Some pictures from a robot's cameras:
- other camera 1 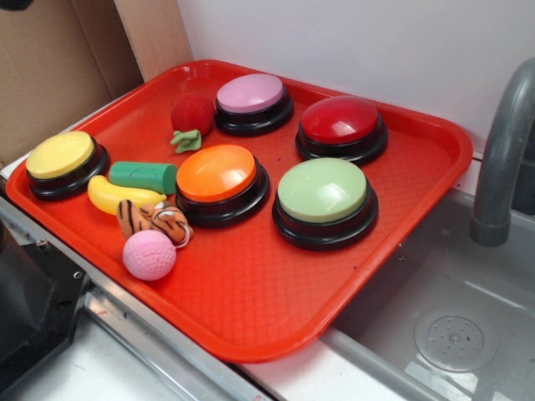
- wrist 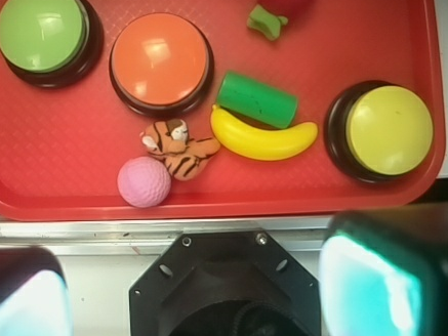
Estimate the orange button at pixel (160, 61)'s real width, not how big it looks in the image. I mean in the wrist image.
79 millimetres or so.

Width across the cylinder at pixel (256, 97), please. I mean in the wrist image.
30 millimetres

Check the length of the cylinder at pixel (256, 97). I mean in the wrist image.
close to 63 millimetres

